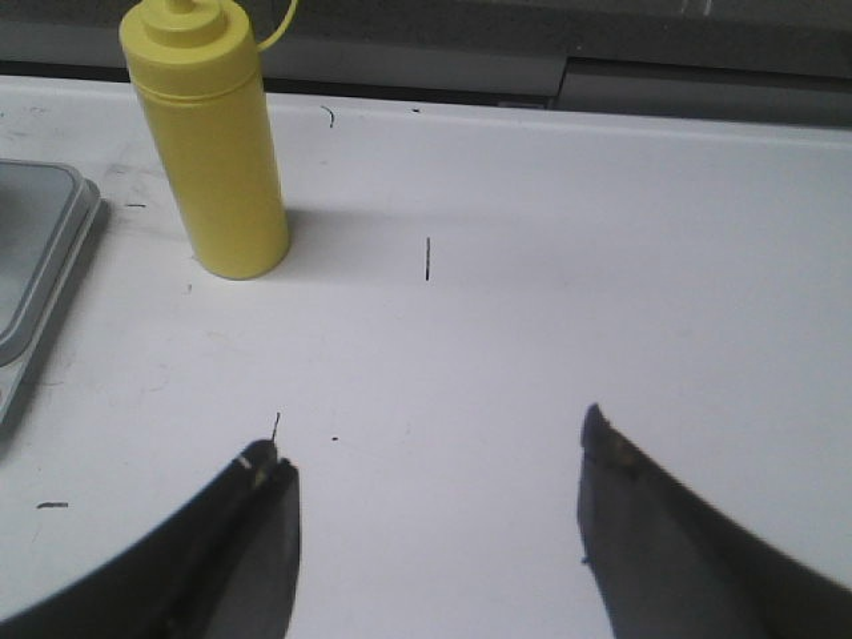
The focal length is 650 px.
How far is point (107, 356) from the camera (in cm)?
39.3
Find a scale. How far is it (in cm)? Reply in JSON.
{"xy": [48, 205], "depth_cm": 41.0}
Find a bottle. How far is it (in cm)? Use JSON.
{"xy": [191, 49], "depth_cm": 30.2}
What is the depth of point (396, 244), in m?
0.457
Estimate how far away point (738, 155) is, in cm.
53.0
